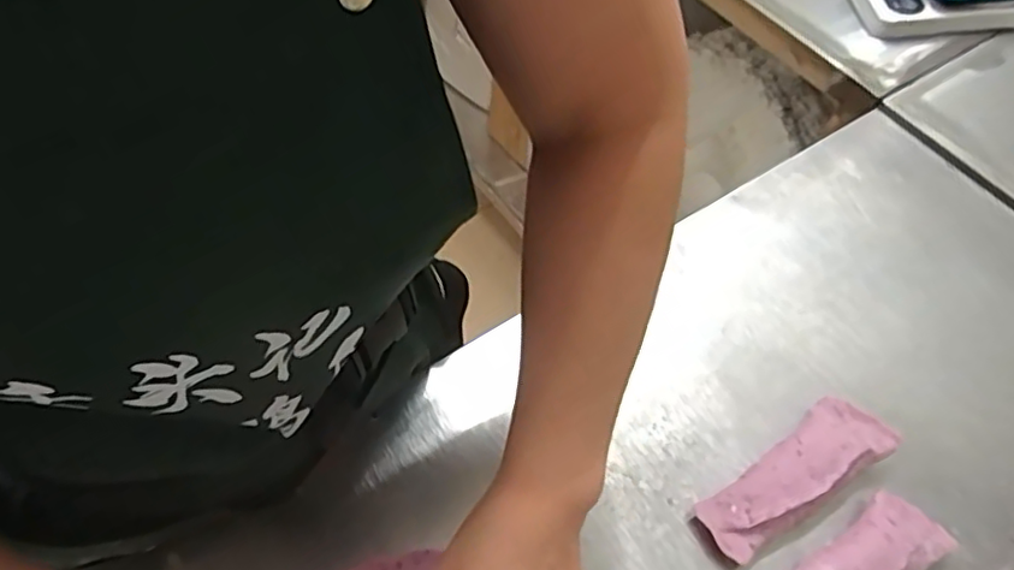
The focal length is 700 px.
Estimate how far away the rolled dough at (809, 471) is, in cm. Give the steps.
Edges: (713, 540), (874, 416)
Actual size ≈ 13.3 cm
Apparent size = √((874 - 713)² + (540 - 416)²) = 203 px
Depth = focal length · actual size / apparent size = 700 · 13.3 / 203 = 45.9 cm
